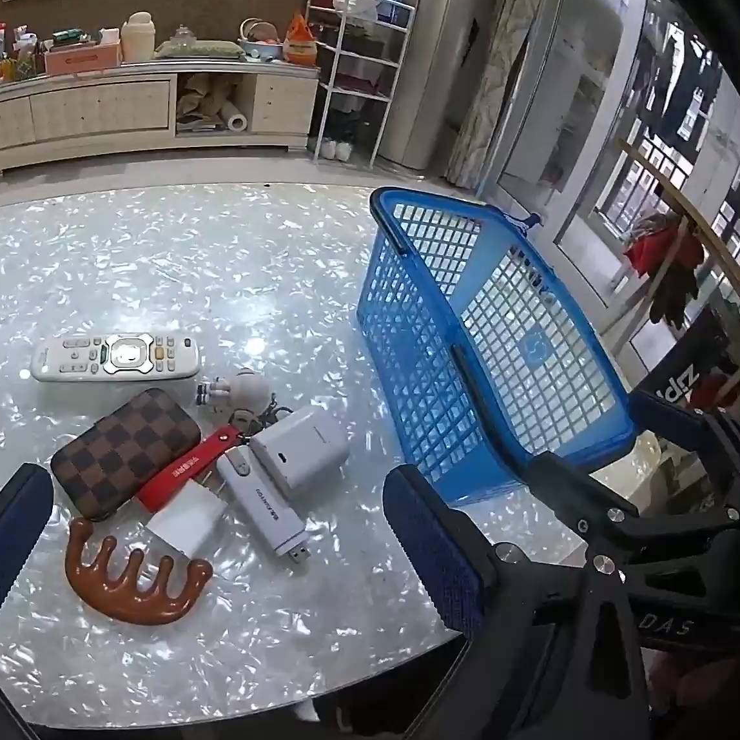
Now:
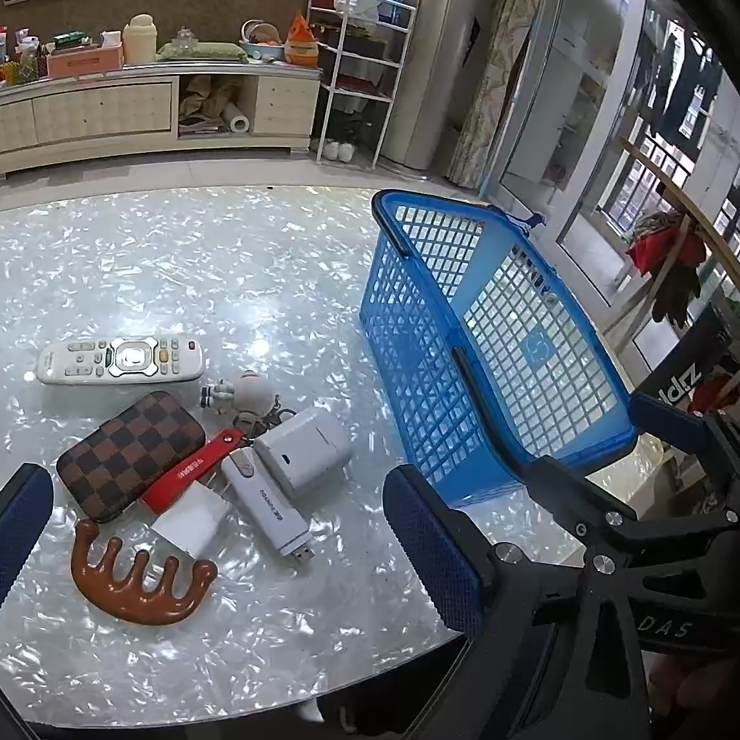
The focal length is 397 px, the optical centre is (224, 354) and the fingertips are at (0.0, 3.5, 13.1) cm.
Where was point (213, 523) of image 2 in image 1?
[208, 522]
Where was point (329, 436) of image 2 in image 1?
[326, 435]
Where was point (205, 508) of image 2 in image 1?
[200, 507]
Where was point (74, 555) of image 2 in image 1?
[68, 554]
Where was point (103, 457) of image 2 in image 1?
[97, 455]
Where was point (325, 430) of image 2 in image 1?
[322, 429]
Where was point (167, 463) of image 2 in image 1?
[163, 461]
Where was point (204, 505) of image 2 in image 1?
[200, 504]
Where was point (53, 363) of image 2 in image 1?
[48, 360]
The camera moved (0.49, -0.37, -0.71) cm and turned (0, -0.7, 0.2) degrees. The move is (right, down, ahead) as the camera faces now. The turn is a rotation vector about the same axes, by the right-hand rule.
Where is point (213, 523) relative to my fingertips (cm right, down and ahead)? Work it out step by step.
In image 1: (208, 522)
Lens distortion: small
With the camera's turn undone = (208, 522) rotated by (0, 0.7, -0.2) degrees = (213, 522)
Disparity in y = 522 − 523 = -1 px, too small to triangulate
Estimated depth ≈ 24.0 cm
Right of the camera ≈ -0.7 cm
Down from the camera ≈ 10.9 cm
Offset = (right, down, depth) − fingertips = (-0.7, 10.9, 24.0) − (0.0, 3.5, 13.1) = (-0.7, 7.4, 10.9) cm
Between the fingers? no
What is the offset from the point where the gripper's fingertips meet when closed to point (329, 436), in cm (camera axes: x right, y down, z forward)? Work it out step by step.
In image 1: (326, 435)
Lens distortion: small
With the camera's turn undone = (326, 435) rotated by (0, 0.7, -0.2) degrees = (331, 435)
Disparity in x = 331 − 329 = 2 px, too small to triangulate
Estimated depth ≈ 27.9 cm
Right of the camera ≈ 7.7 cm
Down from the camera ≈ 6.0 cm
Offset = (right, down, depth) − fingertips = (7.7, 6.0, 27.9) − (0.0, 3.5, 13.1) = (7.7, 2.5, 14.8) cm
Between the fingers? no
